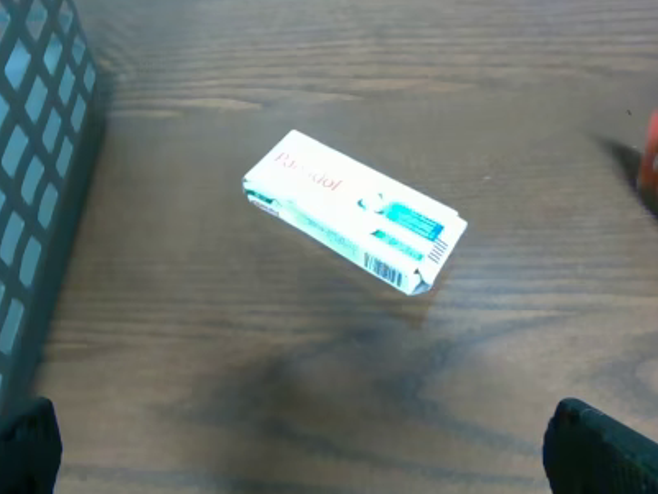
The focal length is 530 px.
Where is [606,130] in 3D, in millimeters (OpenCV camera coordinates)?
(186, -79, 365)

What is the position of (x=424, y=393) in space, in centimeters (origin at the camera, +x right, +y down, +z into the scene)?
(4.9, 7.6, 27.9)

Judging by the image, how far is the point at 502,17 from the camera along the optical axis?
0.43 metres

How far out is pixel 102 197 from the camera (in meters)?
0.35

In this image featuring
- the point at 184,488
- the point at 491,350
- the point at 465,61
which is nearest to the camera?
the point at 184,488

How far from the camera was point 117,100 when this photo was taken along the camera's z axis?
15.72 inches

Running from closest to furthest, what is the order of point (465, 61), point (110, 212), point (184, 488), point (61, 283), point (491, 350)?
point (184, 488) < point (491, 350) < point (61, 283) < point (110, 212) < point (465, 61)

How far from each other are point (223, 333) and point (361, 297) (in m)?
0.08

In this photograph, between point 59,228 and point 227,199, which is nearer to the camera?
point 59,228

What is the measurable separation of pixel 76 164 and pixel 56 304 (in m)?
0.09

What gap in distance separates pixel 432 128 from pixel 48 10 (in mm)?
247

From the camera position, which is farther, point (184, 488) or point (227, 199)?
point (227, 199)

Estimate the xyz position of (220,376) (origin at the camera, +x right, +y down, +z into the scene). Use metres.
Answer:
(-0.059, 0.070, 0.286)

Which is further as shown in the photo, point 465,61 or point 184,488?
point 465,61

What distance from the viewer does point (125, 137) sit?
0.38 metres

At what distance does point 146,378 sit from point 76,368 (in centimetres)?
4.2

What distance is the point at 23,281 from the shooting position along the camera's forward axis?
0.27 meters

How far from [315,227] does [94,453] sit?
0.17 m

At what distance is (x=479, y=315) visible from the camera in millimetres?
300

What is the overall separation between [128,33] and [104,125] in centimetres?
11.3

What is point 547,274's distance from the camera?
0.31 metres

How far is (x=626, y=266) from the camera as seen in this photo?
1.027 ft

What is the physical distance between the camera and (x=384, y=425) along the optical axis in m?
0.27
